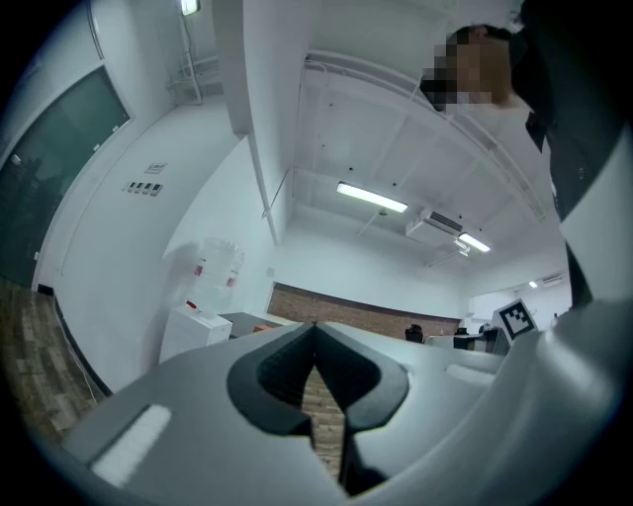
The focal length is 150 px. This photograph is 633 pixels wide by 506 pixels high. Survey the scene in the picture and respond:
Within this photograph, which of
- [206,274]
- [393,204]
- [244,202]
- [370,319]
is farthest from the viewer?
[370,319]

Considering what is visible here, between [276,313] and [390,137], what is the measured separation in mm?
3430

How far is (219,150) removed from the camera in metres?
0.811

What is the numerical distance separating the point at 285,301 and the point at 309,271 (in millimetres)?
760

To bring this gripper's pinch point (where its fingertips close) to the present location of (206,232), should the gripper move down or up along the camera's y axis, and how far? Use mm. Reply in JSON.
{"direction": "up", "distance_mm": 177}

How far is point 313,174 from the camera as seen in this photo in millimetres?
2161

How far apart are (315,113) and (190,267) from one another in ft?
7.181

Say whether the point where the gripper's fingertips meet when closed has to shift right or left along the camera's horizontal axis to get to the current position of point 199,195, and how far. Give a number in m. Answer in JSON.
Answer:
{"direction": "left", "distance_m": 0.636}

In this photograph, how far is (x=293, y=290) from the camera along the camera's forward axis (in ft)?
9.491

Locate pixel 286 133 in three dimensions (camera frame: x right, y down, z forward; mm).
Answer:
(-309, -1387, 1469)

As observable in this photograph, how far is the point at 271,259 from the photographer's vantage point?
279.4cm

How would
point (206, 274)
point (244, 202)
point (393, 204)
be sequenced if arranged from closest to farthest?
point (206, 274) → point (244, 202) → point (393, 204)

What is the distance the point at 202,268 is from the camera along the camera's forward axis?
67.6cm

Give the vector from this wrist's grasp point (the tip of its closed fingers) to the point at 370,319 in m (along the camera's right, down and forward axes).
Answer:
(1.189, 1.358, 2.730)

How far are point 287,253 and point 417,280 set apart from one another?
310.9 cm

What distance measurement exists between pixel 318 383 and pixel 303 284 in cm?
169.7

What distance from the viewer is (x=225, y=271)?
731 millimetres

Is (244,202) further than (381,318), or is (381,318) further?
(381,318)

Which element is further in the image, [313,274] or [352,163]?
[313,274]

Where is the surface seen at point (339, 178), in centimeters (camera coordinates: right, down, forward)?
(44.6, -122.5, 230.8)

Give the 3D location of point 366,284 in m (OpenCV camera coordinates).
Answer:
(1.115, 0.669, 2.970)

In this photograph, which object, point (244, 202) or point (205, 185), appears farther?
point (244, 202)

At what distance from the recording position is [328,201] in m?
2.915

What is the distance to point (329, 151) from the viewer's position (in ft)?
6.754

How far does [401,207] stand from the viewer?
2.034 metres

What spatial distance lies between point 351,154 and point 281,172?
1127mm

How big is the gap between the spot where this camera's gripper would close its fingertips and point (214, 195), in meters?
1.021
